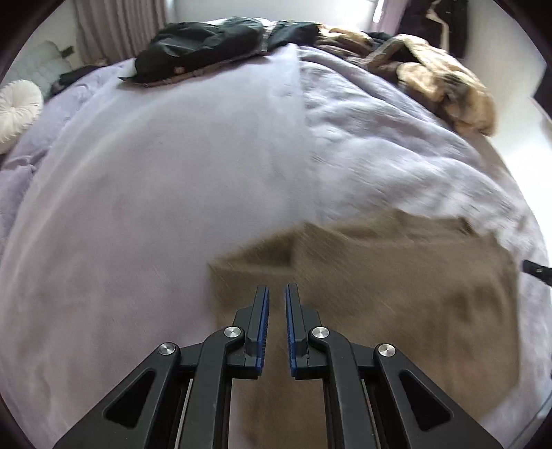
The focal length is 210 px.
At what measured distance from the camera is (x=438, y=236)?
201 mm

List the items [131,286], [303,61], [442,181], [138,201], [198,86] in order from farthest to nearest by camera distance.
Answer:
[303,61] → [198,86] → [442,181] → [138,201] → [131,286]

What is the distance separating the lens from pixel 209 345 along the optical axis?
6.7 cm

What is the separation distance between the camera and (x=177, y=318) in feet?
0.511

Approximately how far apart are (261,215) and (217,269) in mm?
71

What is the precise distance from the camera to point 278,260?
181 mm

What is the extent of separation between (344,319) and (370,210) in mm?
123

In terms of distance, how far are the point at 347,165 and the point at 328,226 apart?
4.00 inches

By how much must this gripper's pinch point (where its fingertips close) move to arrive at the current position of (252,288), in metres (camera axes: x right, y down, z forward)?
(-0.020, 0.009, 0.037)

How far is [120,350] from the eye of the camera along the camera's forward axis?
12.7 cm

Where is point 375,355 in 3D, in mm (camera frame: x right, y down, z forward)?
(35, 44, 62)

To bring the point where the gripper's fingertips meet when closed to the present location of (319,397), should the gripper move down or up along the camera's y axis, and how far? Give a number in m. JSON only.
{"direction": "down", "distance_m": 0.087}

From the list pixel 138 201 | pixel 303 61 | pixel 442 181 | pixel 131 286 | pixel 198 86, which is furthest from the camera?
pixel 303 61

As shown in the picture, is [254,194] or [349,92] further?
[349,92]

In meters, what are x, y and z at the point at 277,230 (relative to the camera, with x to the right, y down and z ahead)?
(0.000, -0.003, 0.200)

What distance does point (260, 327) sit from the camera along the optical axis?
0.082 meters

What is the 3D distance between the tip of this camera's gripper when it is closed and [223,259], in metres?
0.067

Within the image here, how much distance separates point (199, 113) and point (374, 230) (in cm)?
29.1

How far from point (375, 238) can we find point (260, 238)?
0.371ft

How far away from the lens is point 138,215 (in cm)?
18.8

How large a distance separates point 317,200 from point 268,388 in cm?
18.4

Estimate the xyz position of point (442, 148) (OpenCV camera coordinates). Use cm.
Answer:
(30.7, -15.8, 28.3)

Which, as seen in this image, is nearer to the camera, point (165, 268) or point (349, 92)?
point (165, 268)

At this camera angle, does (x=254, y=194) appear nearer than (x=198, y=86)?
Yes

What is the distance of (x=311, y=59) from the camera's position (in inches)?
15.33

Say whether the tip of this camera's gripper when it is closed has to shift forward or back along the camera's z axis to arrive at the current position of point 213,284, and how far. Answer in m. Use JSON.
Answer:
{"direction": "forward", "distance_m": 0.039}

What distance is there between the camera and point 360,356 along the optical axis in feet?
0.210
